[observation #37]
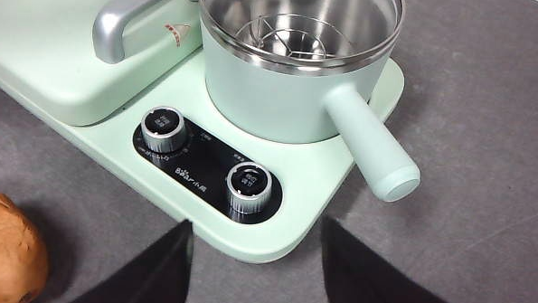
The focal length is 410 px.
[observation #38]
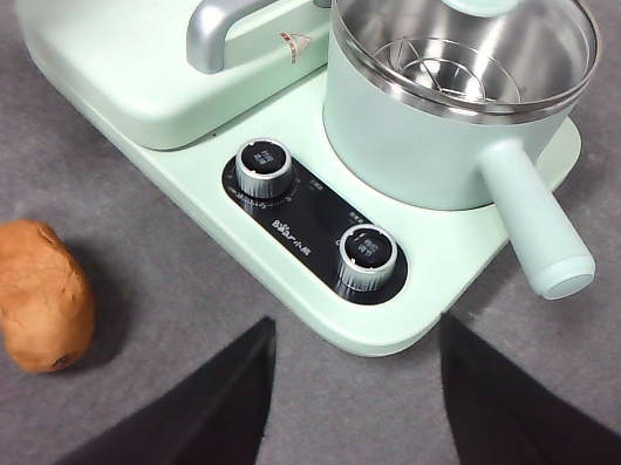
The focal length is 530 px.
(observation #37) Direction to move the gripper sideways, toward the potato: left.
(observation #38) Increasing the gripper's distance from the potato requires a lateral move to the right.
